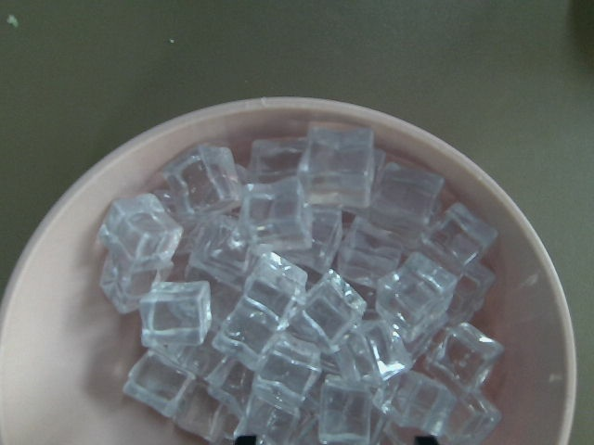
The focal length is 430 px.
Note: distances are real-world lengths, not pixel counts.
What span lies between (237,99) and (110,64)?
0.229 ft

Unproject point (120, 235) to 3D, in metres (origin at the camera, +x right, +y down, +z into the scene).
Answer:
(-0.069, 0.005, 0.166)

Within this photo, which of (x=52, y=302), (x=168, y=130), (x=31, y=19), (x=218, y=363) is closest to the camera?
(x=168, y=130)

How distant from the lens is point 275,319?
0.590 ft

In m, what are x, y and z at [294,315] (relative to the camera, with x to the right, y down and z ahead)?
(-0.002, 0.040, 0.181)

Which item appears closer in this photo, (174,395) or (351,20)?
(174,395)

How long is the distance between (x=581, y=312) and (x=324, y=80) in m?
0.200

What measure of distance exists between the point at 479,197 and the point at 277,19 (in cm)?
14.7

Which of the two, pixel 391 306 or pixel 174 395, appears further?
pixel 174 395

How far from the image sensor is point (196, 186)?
0.170 metres

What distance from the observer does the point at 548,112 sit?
23.8 cm

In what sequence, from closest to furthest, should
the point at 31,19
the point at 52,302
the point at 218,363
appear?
the point at 52,302
the point at 218,363
the point at 31,19

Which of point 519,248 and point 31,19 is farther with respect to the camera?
point 31,19

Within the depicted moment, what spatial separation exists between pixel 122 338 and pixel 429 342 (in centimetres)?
14.4

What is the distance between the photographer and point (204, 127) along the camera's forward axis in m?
0.147

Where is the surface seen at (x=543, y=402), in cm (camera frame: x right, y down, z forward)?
(9.3, 6.9, 16.1)

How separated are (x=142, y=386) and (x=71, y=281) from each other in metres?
0.055

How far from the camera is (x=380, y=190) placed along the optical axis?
6.32 inches

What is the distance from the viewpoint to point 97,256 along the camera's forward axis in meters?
0.180

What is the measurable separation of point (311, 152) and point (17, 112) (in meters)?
0.177

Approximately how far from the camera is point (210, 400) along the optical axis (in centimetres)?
20.2

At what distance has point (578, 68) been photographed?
0.775 feet

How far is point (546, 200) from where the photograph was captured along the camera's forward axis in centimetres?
24.2
